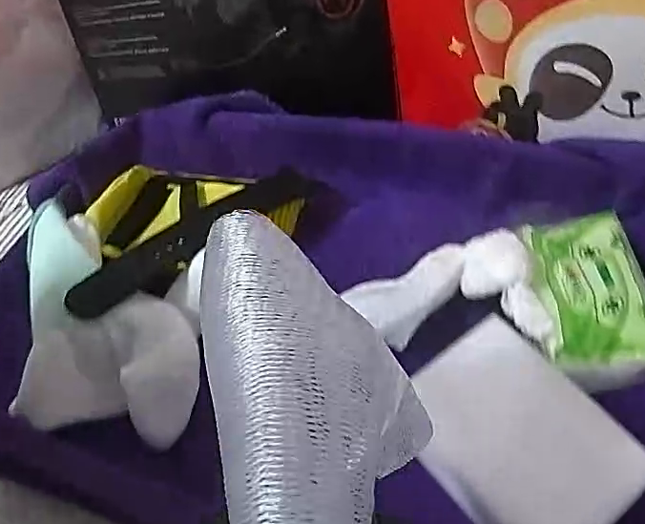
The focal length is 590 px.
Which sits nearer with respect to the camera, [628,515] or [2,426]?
[628,515]

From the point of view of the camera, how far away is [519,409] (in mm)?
172

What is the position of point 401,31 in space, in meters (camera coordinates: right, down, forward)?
(0.038, -0.111, 0.266)

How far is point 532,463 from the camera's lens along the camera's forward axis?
160 millimetres

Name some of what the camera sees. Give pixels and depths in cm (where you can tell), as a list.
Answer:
- green tissue pack [597, 293]: 20.3 cm
- white sponge block [530, 436]: 16.5 cm
- clear ribbed plastic bag [292, 436]
- white cloth [445, 283]: 22.7 cm

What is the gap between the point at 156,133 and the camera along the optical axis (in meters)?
0.33

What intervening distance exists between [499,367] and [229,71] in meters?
0.23

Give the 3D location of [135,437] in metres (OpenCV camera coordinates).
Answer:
(-0.075, 0.070, 0.220)

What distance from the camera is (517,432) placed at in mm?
167

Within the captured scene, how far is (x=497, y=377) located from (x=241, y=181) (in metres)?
0.17

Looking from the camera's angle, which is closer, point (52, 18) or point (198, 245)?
point (198, 245)

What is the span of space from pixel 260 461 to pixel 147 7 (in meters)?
0.30

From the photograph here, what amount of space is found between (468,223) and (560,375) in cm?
11.1

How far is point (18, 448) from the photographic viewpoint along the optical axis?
192mm

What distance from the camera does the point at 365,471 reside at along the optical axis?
0.09m

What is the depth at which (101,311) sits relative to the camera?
215mm

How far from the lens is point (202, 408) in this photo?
0.743 ft

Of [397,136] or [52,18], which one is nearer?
[397,136]
